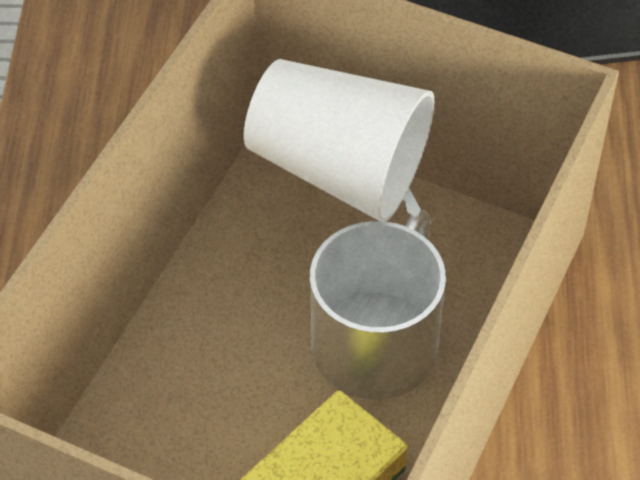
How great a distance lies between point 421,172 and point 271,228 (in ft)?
0.384

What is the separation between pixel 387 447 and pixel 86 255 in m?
0.221

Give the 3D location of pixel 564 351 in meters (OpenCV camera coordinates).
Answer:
(0.165, 0.075, 1.065)

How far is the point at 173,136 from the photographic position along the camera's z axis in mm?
1033

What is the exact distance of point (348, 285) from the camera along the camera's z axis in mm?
1072

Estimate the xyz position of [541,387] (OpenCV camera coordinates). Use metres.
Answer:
(0.147, 0.098, 1.048)

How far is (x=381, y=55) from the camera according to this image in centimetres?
106.7

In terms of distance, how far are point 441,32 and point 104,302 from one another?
0.280 meters

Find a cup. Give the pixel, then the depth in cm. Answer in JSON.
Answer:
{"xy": [341, 132], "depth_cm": 98.0}

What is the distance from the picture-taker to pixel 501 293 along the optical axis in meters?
0.887

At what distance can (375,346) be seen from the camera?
98.8cm

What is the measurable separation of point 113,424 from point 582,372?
31.2cm

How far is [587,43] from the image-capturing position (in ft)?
4.003

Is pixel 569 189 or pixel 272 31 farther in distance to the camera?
pixel 272 31

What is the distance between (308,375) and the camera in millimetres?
1051

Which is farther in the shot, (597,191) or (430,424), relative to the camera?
(597,191)

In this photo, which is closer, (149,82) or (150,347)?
(150,347)

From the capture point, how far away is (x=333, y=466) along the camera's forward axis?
97.5cm
